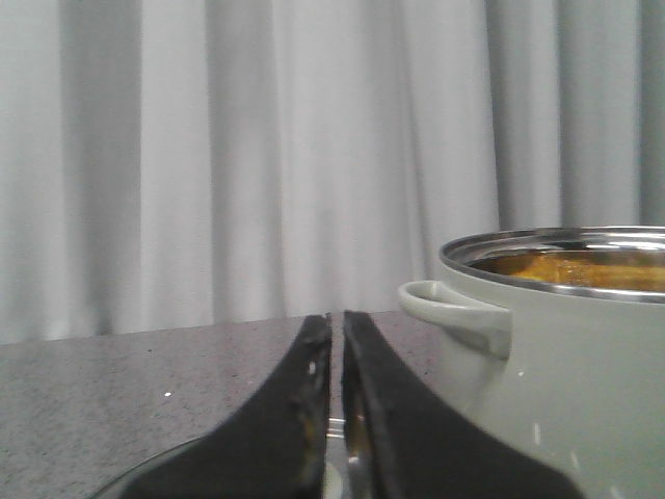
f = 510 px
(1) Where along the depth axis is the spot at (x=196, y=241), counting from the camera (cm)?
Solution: 66.9
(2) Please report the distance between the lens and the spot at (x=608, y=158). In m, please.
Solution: 0.775
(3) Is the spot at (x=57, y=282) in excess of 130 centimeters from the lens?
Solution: Nope
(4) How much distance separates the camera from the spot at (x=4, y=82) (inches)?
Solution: 24.2
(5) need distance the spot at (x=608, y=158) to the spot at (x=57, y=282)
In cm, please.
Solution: 78.9
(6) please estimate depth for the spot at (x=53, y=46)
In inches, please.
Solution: 23.9
